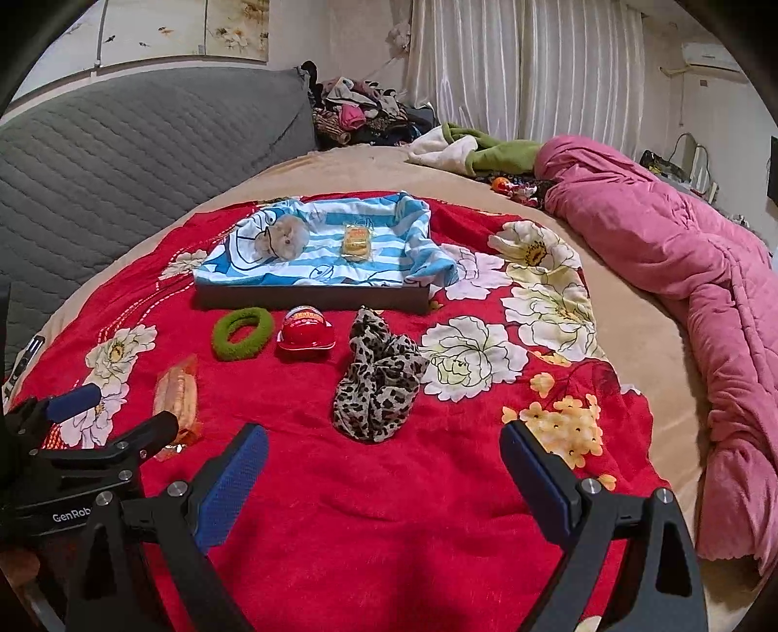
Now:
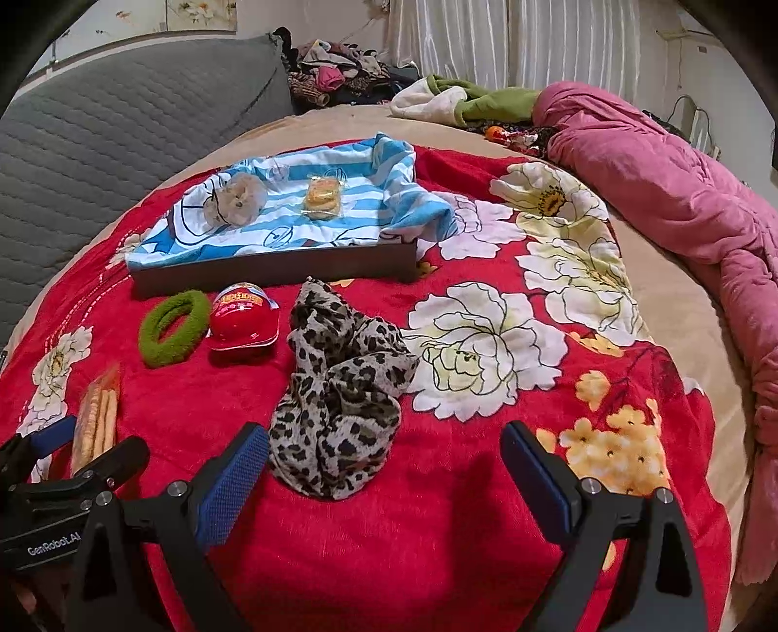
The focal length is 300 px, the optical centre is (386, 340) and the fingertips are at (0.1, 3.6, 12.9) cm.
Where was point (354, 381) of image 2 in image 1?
[391, 368]
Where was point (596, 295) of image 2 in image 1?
[559, 326]
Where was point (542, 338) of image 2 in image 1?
[511, 353]
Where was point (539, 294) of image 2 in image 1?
[514, 325]
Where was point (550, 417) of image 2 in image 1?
[512, 400]
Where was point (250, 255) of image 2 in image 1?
[306, 286]
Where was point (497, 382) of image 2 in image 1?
[479, 379]
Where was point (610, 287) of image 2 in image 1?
[572, 321]
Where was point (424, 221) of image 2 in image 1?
[435, 273]
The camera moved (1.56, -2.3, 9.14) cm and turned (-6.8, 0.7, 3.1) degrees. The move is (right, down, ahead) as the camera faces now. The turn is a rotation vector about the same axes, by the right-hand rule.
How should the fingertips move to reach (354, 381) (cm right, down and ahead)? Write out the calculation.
In image 1: (391, 368)
Lens distortion: small
With the camera's turn undone = (391, 368) rotated by (6.8, -0.7, -3.1) degrees = (388, 332)
Shift in y = 332 - 381 = -49 px
Pixels from centre = 332 - 340 = -8 px
Depth = (focal length * move down - pixels from centre * move ahead) / shift = (300 * (-2.3) - (-8) * 9.14) / (-49) = (-690 - (-73.12)) / (-49) = -616.88 / (-49) = 12.6 cm
Right of the camera = (x - centre x) * depth / focal length = (354 - 386) * 12.6 / 300 = -1.3 cm
Down from the camera = (y - centre y) * depth / focal length = (381 - 340) * 12.6 / 300 = 1.7 cm
From the fingertips = (right, down, depth) - fingertips = (-1.3, 1.7, 12.6) - (0.1, 3.6, 12.9) = (-1.4, -1.9, -0.3) cm
Between the fingers? no
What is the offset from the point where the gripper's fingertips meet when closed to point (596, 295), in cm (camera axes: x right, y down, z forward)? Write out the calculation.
In image 1: (559, 326)
Lens distortion: too large to triangulate
Depth by eye ≈ 19.0 cm
Right of the camera ≈ 16.5 cm
Down from the camera ≈ -3.5 cm
From the fingertips = (right, down, depth) - fingertips = (16.5, -3.5, 19.0) - (0.1, 3.6, 12.9) = (16.4, -7.1, 6.1) cm
Between the fingers? no
